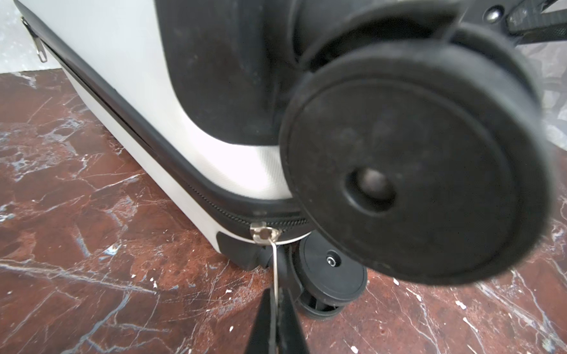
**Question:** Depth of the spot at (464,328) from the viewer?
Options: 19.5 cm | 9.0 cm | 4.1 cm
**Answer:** 19.5 cm

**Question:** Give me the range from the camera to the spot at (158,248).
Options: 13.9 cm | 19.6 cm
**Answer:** 19.6 cm

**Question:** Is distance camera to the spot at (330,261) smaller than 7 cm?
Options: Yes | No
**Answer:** No

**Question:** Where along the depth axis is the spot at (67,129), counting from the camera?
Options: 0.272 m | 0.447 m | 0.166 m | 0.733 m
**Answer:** 0.272 m

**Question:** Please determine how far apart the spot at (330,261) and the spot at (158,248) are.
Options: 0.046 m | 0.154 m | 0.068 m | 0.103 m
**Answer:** 0.154 m

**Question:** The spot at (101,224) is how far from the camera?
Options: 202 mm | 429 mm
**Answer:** 202 mm

